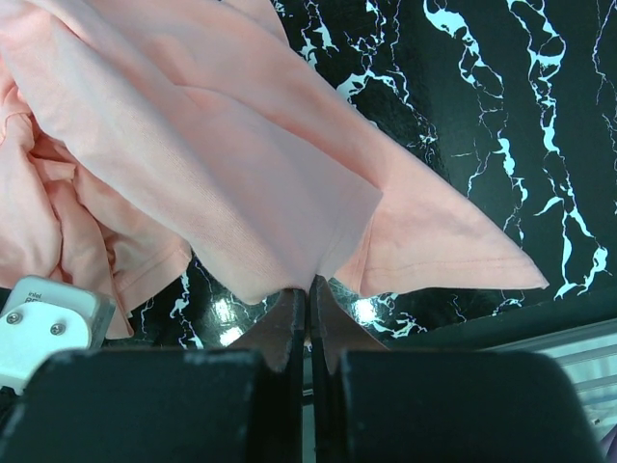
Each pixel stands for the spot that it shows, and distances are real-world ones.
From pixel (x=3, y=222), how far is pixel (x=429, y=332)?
Somewhere around 13.4 in.
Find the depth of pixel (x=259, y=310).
The depth is 12.6 in.
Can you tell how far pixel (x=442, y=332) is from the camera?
Depth: 12.7 in.
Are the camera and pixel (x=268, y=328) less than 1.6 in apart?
No
